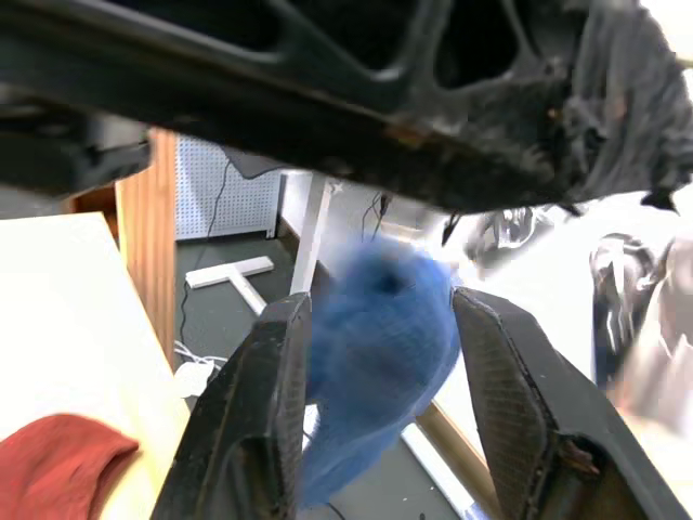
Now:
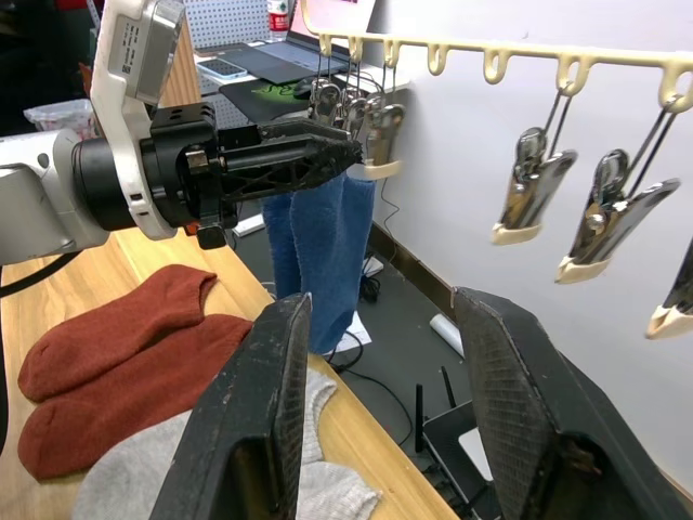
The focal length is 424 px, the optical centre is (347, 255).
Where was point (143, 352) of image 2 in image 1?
out of view
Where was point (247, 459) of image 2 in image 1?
on the gripper
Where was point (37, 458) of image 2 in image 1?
out of view
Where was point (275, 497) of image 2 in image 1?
on the gripper
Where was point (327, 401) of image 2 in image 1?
out of view
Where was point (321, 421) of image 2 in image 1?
out of view
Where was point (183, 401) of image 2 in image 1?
out of view
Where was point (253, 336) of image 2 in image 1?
on the gripper
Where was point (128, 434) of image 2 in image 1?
out of view
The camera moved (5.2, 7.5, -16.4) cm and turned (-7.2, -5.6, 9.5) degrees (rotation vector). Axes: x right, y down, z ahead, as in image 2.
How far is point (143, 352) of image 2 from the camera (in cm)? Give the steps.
Match in image 1: out of view, so can't triangulate
Depth by eye: about 35.2 cm
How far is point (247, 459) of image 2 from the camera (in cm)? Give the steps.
Match in image 1: it moves with the camera, so can't triangulate
Depth by eye: about 6.0 cm
